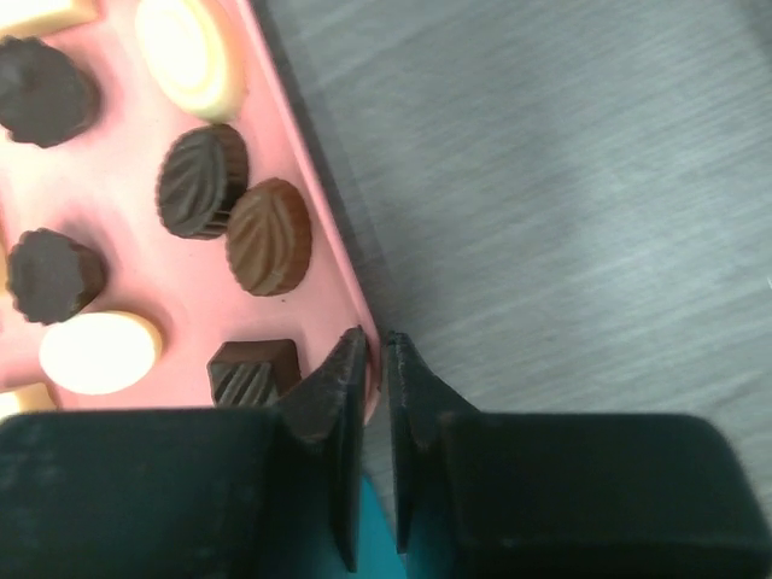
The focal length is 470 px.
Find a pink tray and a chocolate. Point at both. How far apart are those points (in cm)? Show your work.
Pink tray: pixel (87, 187), depth ≈ 15.2 cm
Chocolate: pixel (205, 171), depth ≈ 13.5 cm
Difference in the image plane ≈ 4.6 cm
Depth difference = 15.2 − 13.5 = 1.7 cm
Total distance = √(difference in the image plane² + depth difference²) = √(4.6² + 1.7²) = 4.9 cm
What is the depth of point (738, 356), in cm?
13.5
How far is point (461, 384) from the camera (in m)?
0.15
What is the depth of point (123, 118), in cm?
14.7
